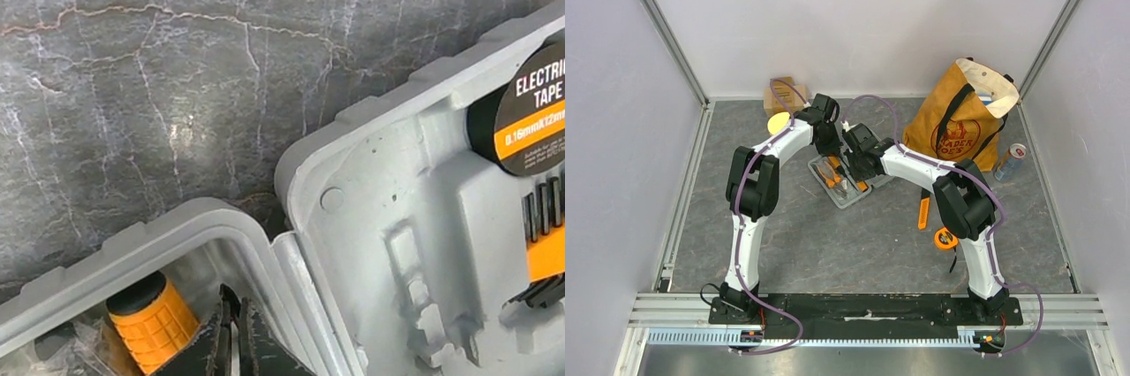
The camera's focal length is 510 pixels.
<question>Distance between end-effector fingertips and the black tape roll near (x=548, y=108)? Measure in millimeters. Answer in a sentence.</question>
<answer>The fingertips are 124 millimeters from the black tape roll near (x=548, y=108).</answer>
